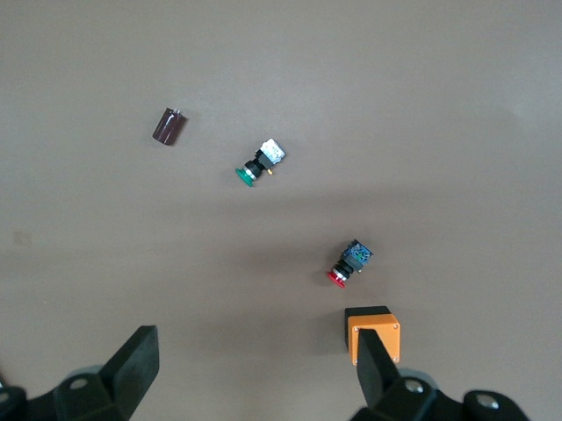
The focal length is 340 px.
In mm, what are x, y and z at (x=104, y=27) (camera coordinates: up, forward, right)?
(279, 509, -270)

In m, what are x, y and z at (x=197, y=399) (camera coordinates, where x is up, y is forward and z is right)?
(-0.352, 0.631, -0.161)

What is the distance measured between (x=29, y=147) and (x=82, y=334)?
33.3 centimetres

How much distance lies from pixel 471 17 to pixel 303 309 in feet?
1.770

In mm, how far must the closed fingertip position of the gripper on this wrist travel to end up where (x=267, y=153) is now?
389

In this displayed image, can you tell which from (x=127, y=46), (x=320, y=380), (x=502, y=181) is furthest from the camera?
(x=320, y=380)

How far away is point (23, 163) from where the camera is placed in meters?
0.545

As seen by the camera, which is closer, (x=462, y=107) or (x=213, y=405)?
(x=462, y=107)

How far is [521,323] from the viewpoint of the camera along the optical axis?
0.612 metres

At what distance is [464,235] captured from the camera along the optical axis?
0.580m

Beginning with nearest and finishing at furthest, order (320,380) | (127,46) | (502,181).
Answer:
(127,46) → (502,181) → (320,380)

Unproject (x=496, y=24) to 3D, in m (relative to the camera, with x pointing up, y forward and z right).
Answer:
(0.288, 0.517, 0.328)

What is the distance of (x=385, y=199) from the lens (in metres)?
0.566

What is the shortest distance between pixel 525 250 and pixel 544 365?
0.763ft

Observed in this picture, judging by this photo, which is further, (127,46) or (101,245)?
(101,245)

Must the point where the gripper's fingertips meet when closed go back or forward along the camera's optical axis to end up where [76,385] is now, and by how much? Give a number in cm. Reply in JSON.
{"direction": "back", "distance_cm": 6.0}

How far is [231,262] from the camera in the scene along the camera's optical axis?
0.582 m

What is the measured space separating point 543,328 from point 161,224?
707 millimetres

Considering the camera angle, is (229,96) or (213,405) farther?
(213,405)

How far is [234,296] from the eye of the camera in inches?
23.39

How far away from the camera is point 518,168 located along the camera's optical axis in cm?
56.0

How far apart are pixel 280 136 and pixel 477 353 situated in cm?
53.2

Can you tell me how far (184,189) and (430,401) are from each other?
51.0 centimetres

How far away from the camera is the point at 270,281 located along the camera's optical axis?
0.590m

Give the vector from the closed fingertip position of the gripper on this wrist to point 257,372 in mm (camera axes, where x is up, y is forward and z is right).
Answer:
(-236, 459, -36)

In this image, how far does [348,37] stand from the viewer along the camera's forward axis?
51.7cm

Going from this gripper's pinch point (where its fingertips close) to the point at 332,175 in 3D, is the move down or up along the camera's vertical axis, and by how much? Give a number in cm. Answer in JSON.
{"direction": "up", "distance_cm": 11.9}
